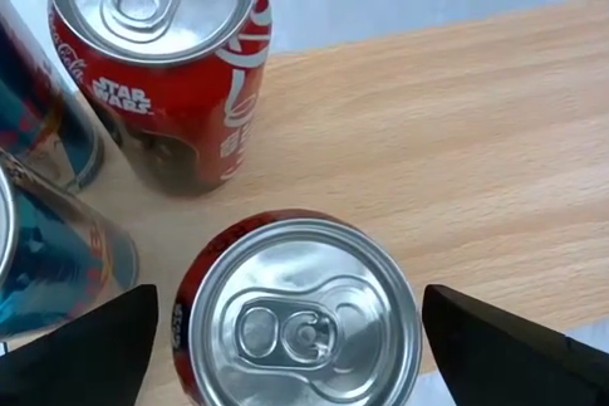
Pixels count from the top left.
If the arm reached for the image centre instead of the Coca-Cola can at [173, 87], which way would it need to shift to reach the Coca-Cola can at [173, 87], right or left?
left
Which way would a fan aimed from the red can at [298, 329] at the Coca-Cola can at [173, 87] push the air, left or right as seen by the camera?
left
